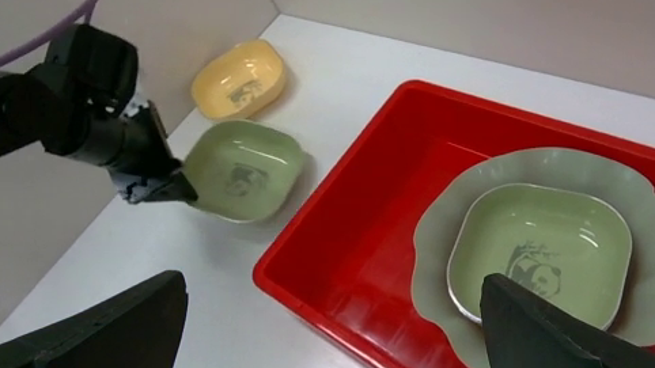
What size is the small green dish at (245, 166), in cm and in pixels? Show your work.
Actual size ≈ 13.7 cm
Edges: (190, 152), (291, 189)
Apparent size = sqrt((291 - 190)^2 + (189 - 152)^2) = 108 px
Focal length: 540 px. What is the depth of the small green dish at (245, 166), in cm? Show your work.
Distance = focal length * actual size / apparent size = 540 * 13.7 / 108 = 68.5 cm
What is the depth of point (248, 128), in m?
0.698
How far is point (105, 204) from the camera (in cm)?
79.5
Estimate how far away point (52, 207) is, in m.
0.737
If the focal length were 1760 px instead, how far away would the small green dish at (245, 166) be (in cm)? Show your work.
Distance = focal length * actual size / apparent size = 1760 * 13.7 / 108 = 223.3 cm
